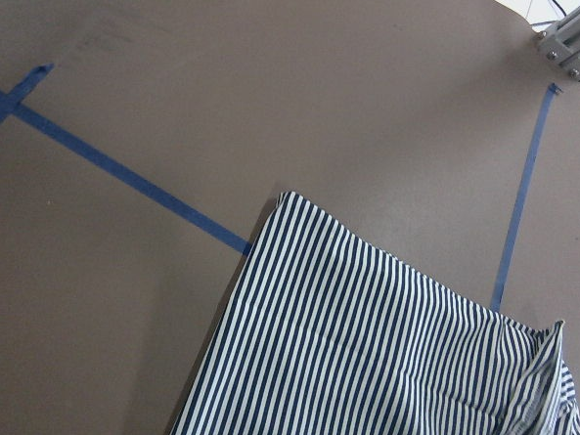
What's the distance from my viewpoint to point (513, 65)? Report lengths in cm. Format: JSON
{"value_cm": 49.9}

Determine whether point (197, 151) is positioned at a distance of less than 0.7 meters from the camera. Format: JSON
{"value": true}

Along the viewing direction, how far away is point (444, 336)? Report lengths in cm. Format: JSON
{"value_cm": 36.1}

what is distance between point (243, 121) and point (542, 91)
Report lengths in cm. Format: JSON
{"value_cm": 34.8}

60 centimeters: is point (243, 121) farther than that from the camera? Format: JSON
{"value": false}

